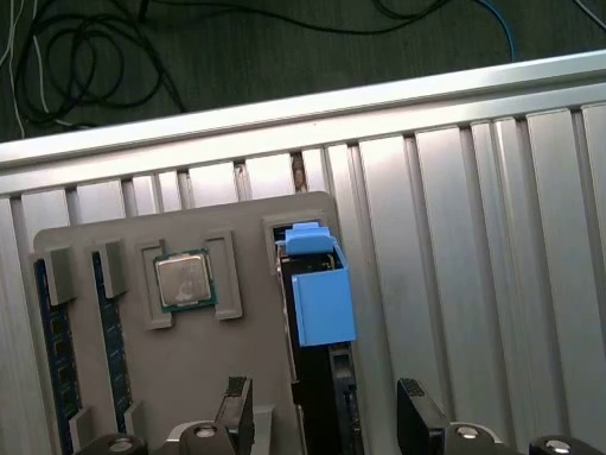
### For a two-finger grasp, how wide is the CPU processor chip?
3.4cm.

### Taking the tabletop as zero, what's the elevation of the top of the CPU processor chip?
2.1cm.

